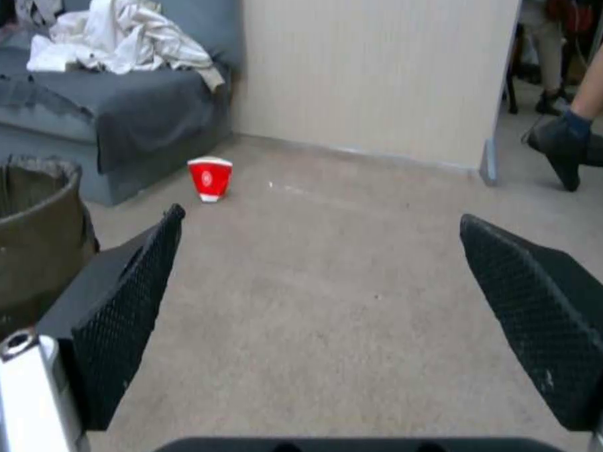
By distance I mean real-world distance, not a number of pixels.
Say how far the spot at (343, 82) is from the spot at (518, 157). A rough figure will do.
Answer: 0.9 metres.
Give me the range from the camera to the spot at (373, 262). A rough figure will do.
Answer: 0.9 metres.
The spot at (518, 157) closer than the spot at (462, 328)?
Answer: Nope.
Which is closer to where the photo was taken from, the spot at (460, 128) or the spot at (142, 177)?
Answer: The spot at (142, 177).
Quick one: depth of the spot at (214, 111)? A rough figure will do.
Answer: 1.4 metres.
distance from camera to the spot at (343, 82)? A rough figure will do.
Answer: 1.4 metres.
